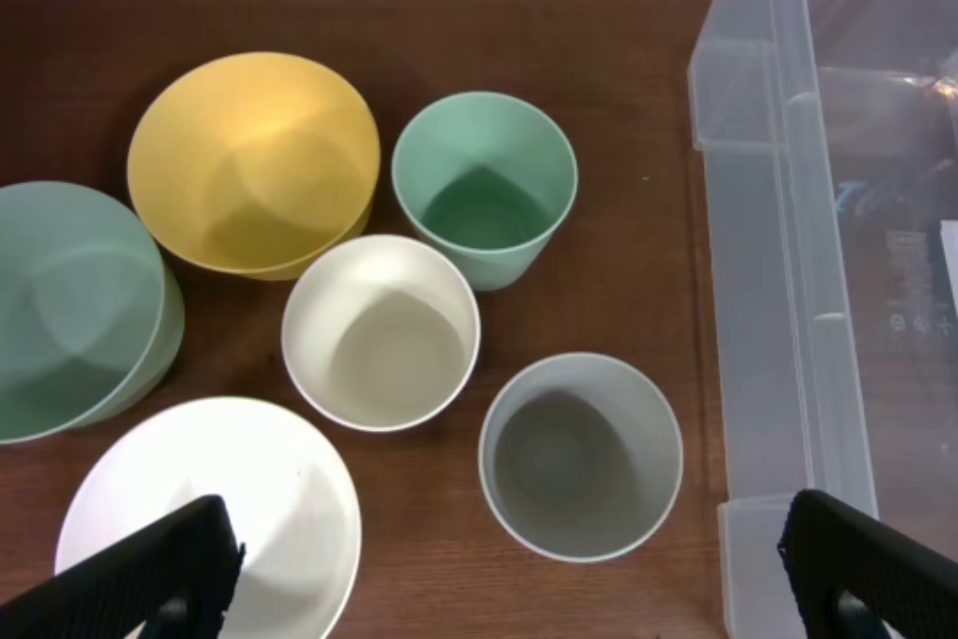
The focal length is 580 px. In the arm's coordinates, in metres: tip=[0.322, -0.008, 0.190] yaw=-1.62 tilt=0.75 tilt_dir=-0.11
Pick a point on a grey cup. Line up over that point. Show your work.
Grey cup: at (579, 442)
Where the gripper would land: (495, 507)
Gap right in the image ≈ 0.044 m
Gap up in the image ≈ 0.030 m
Image right, in the arm's axes = (cos(yaw), sin(yaw)) = (cos(-1.62), sin(-1.62)) = (-0.049, -0.999)
Image up, in the arm's axes = (-sin(yaw), cos(yaw)) = (0.999, -0.049)
Move = gap right * image right + gap up * image up = 0.044 * (-0.049, -0.999) + 0.030 * (0.999, -0.049) = (0.028, -0.045) m
Target = tip + move = (0.322, -0.008) + (0.028, -0.045) = (0.350, -0.053) m
Distance to move = sqrt(0.028^2 + (-0.045)^2) = 0.053 m
Lined up already (within 0.02 m)? 0.053 >= 0.02, so no
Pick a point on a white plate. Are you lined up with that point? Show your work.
White plate: at (227, 446)
Where the gripper would land: (495, 507)
Gap right in the image ≈ -0.124 m
Gap up in the image ≈ 0.024 m
Image right, in the arm's axes = (cos(yaw), sin(yaw)) = (cos(-1.62), sin(-1.62)) = (-0.049, -0.999)
Image up, in the arm's axes = (-sin(yaw), cos(yaw)) = (0.999, -0.049)
Move = gap right * image right + gap up * image up = -0.124 * (-0.049, -0.999) + 0.024 * (0.999, -0.049) = (0.030, 0.123) m
Target = tip + move = (0.322, -0.008) + (0.030, 0.123) = (0.352, 0.115) m
Distance to move = sqrt(0.030^2 + 0.123^2) = 0.127 m
Lined up (within 0.02 m)? 0.127 >= 0.02, so no
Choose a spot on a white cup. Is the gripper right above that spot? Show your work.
White cup: at (382, 311)
Where the gripper would land: (495, 507)
Gap right in the image ≈ -0.058 m
Gap up in the image ≈ 0.092 m
Image right, in the arm's axes = (cos(yaw), sin(yaw)) = (cos(-1.62), sin(-1.62)) = (-0.049, -0.999)
Image up, in the arm's axes = (-sin(yaw), cos(yaw)) = (0.999, -0.049)
Move = gap right * image right + gap up * image up = -0.058 * (-0.049, -0.999) + 0.092 * (0.999, -0.049) = (0.095, 0.053) m
Target = tip + move = (0.322, -0.008) + (0.095, 0.053) = (0.417, 0.045) m
Distance to move = sqrt(0.095^2 + 0.053^2) = 0.109 m
Lined up (within 0.02 m)? 0.109 >= 0.02, so no
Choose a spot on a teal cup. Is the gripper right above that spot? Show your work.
Teal cup: at (62, 291)
Where the gripper would land: (495, 507)
Gap right in the image ≈ -0.226 m
Gap up in the image ≈ 0.103 m
Image right, in the arm's axes = (cos(yaw), sin(yaw)) = (cos(-1.62), sin(-1.62)) = (-0.049, -0.999)
Image up, in the arm's axes = (-sin(yaw), cos(yaw)) = (0.999, -0.049)
Move = gap right * image right + gap up * image up = -0.226 * (-0.049, -0.999) + 0.103 * (0.999, -0.049) = (0.114, 0.221) m
Target = tip + move = (0.322, -0.008) + (0.114, 0.221) = (0.436, 0.213) m
Distance to move = sqrt(0.114^2 + 0.221^2) = 0.249 m
Lined up (within 0.02 m)? 0.249 >= 0.02, so no
